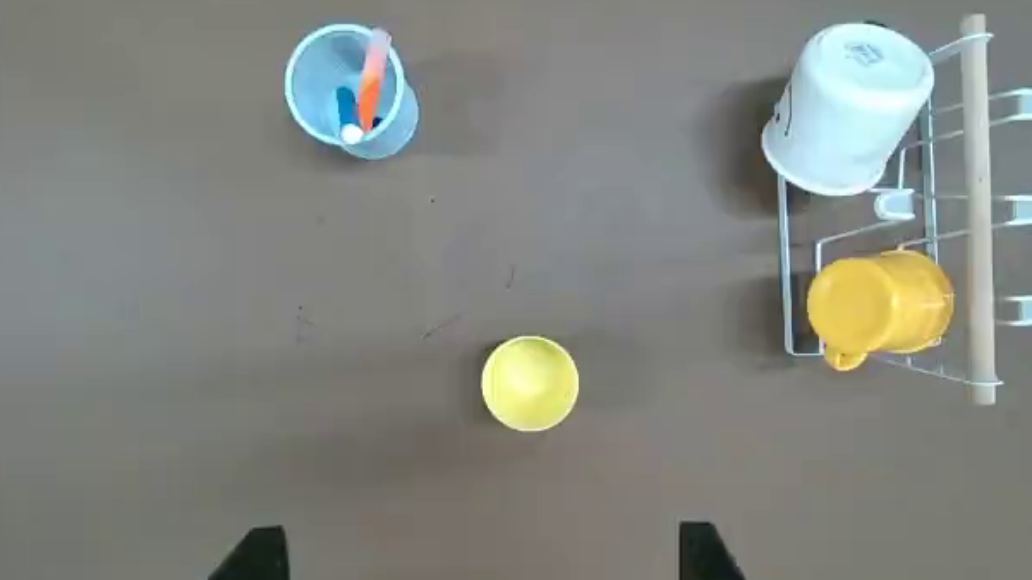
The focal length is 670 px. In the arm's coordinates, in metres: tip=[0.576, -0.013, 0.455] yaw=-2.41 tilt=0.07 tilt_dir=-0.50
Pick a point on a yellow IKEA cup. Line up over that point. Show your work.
Yellow IKEA cup: pixel (888, 301)
Going straight down, the gripper lands at: (529, 338)
Gap right in the image: about 0.238 m
Gap up in the image: about 0.035 m
Image right, in the arm's axes = (cos(yaw), sin(yaw)) = (cos(-2.41), sin(-2.41)) = (-0.744, -0.668)
Image up, in the arm's axes = (-sin(yaw), cos(yaw)) = (0.668, -0.744)
Move = gap right * image right + gap up * image up = 0.238 * (-0.744, -0.668) + 0.035 * (0.668, -0.744) = (-0.154, -0.185) m
New position = tip + move = (0.576, -0.013) + (-0.154, -0.185) = (0.422, -0.198) m
Distance to move = sqrt((-0.154)^2 + (-0.185)^2) = 0.241 m
Lined up before moving (within 0.02 m)? 0.241 >= 0.02, so no
